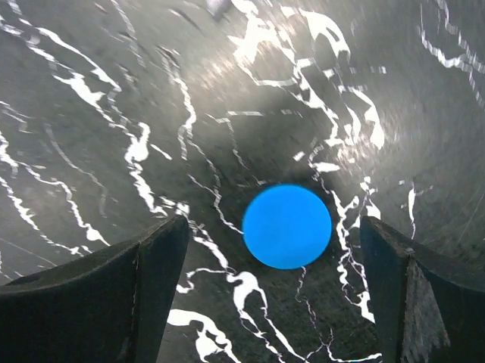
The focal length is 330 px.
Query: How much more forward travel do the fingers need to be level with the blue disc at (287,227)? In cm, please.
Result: Roughly 1.7 centimeters
